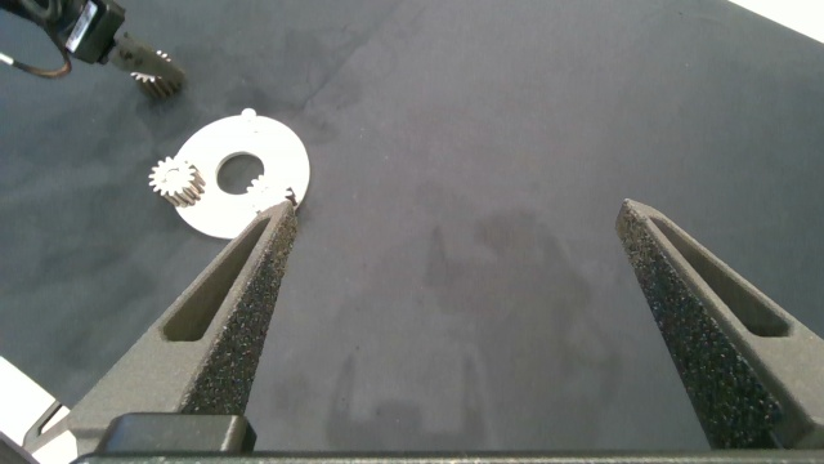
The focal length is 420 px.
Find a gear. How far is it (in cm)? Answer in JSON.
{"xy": [175, 178], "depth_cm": 40.0}
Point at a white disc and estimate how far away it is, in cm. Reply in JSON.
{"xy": [247, 134], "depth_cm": 43.3}
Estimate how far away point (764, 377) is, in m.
0.069
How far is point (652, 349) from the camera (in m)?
0.388
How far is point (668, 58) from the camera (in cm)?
50.7
